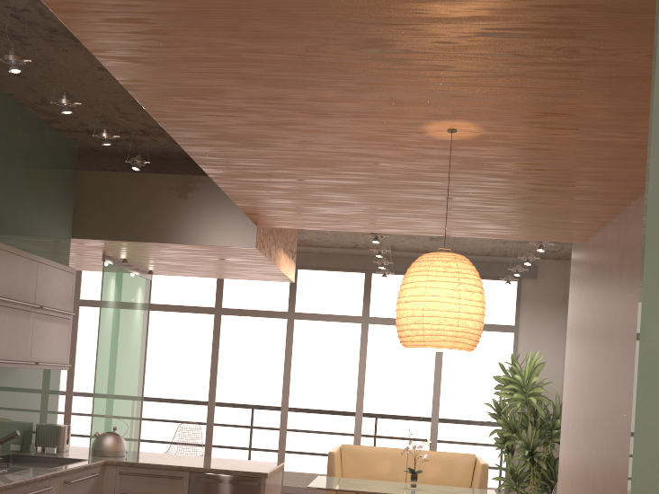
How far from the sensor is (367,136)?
158 inches

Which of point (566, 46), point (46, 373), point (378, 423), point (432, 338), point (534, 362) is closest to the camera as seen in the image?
point (566, 46)

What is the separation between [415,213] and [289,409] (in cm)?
567

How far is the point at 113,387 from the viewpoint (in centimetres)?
775

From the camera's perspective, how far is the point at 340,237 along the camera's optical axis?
1012cm

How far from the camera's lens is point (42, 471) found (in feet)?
15.7

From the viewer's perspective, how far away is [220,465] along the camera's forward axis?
5.74m

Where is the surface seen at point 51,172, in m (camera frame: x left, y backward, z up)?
(2.16, -6.33, 0.57)

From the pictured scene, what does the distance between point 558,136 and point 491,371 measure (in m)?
7.05

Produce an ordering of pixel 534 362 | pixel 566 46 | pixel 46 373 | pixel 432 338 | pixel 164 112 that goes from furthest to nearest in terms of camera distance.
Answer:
1. pixel 534 362
2. pixel 46 373
3. pixel 164 112
4. pixel 432 338
5. pixel 566 46

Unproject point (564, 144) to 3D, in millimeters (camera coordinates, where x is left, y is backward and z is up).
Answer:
(-1124, -3906, 486)

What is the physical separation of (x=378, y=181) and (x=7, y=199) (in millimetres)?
2664

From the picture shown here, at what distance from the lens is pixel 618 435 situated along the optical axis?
15.3 ft

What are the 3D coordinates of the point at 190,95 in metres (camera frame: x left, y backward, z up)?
(0.61, -3.62, 0.66)

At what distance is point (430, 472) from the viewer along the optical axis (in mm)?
9057

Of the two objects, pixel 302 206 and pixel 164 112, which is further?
pixel 302 206

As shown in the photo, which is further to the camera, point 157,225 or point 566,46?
point 157,225

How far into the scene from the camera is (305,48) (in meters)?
3.05

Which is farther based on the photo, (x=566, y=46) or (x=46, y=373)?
(x=46, y=373)

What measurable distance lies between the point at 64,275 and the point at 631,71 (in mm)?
4085

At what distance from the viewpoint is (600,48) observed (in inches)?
113

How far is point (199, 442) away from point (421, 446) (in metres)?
3.83

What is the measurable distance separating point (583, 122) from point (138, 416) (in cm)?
630
